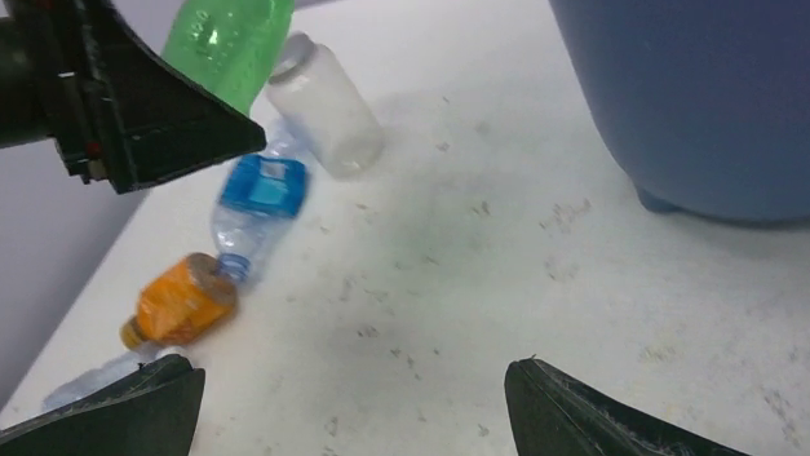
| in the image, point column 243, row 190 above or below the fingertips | above |
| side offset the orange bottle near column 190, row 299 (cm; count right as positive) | -15.4 |
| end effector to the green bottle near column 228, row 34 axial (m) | 0.229 |
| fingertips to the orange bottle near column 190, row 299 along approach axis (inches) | 9.7 |
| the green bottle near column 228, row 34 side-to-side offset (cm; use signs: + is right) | -7.1 |
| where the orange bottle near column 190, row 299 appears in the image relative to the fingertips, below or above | above |
